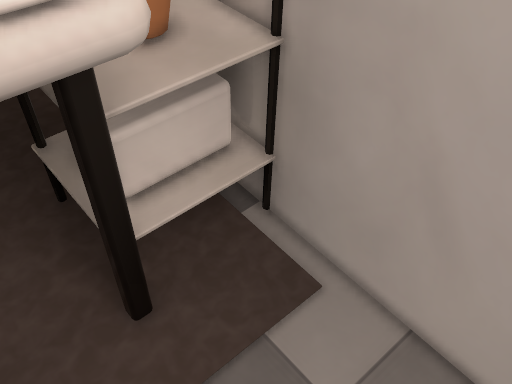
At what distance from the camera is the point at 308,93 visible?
939mm

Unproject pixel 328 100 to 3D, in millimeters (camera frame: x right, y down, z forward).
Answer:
(136, -171, 905)

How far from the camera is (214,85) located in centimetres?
101.5

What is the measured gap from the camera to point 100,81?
801 mm

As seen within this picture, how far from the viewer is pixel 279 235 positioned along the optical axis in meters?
1.216

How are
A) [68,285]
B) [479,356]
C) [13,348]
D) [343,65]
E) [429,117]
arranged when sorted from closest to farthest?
[429,117] < [343,65] < [479,356] < [13,348] < [68,285]

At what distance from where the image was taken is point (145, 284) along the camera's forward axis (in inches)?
38.42

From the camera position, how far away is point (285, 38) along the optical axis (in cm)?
91.6

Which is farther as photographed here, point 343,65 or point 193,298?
point 193,298

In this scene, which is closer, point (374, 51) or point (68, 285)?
point (374, 51)

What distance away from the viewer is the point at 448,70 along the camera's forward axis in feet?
2.246

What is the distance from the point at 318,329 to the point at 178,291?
32.0 centimetres

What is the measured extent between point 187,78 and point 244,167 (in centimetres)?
33.1

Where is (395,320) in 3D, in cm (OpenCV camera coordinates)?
(30.5, 28.1, 105.8)

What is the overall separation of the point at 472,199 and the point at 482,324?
0.860 feet

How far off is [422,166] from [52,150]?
82.1cm

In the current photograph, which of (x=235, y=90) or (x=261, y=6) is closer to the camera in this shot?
(x=261, y=6)

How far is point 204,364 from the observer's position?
38.18 inches

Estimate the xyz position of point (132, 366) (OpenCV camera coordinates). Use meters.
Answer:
(-0.246, 0.348, 0.963)

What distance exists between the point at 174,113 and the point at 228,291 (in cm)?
41.3

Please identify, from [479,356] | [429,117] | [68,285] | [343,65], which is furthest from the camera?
[68,285]

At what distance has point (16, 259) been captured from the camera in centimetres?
113.6

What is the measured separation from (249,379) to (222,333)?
0.362 ft
